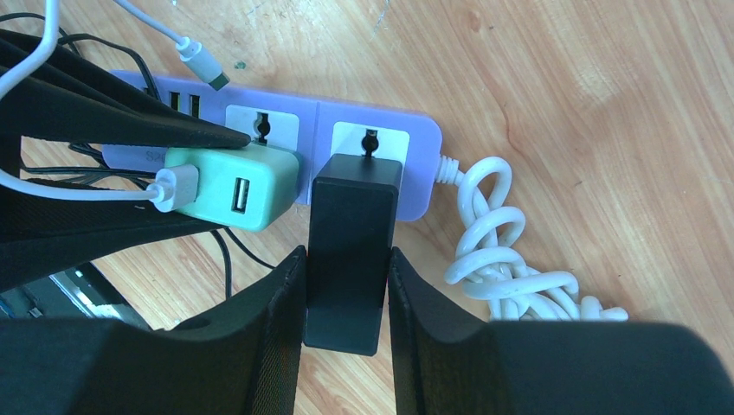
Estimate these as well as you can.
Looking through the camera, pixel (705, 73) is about 17cm away.
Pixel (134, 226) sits 12cm from the camera.
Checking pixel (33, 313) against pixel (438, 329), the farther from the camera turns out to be pixel (33, 313).
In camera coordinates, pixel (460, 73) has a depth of 18cm.
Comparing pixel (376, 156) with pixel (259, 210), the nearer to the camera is pixel (259, 210).
